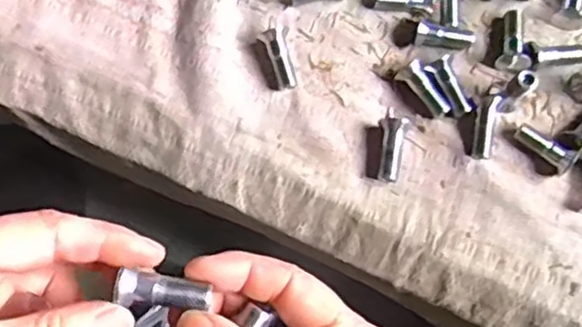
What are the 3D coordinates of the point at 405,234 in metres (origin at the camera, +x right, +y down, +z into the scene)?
(0.064, 0.040, 0.388)

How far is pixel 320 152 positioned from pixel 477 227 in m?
0.098

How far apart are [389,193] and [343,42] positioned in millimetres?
95

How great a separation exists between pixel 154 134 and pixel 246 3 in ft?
0.317

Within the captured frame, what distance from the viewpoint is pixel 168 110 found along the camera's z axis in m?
0.387

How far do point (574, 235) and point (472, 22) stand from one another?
139 millimetres

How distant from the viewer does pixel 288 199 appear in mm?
393

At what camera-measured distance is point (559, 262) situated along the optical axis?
38.8 cm

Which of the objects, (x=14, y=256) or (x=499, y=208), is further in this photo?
(x=499, y=208)

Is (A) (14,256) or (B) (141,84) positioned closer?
(A) (14,256)

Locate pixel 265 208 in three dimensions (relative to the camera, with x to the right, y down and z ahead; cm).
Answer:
(-1.5, 2.6, 40.1)

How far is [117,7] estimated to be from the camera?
1.333 ft

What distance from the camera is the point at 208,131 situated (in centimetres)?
38.6

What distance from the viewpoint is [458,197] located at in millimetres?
392

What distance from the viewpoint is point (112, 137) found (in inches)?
15.75

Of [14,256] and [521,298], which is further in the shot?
[521,298]

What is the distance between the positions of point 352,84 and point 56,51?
17.4cm

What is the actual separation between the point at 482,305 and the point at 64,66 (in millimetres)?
279

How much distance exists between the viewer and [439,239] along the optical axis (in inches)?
15.26

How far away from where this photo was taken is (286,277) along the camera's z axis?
0.263m

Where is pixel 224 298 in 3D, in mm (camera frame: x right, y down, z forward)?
(-26, 54, 274)
